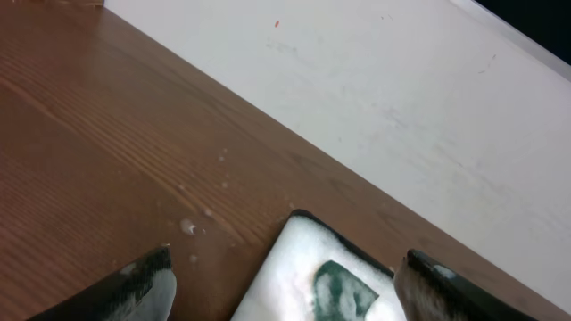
what is the distance from camera to the spot at pixel 179,95 minus the distance to the spot at pixel 109,226
Give it in mm. Return JSON.
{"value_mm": 237}
I'd like the distance from the camera to the spot at pixel 413,78. Give it in mm. Return JSON.
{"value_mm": 528}
Report the depth difference of the spot at pixel 308,144 with respect to the spot at pixel 193,134. Give it in mm. Return JSON.
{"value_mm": 184}
camera to the spot at pixel 339,62 distance pls
Give it in mm. Return JSON.
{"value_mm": 547}
Distance from camera to the spot at pixel 125,140: does it exceed 600 mm? Return JSON.
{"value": false}
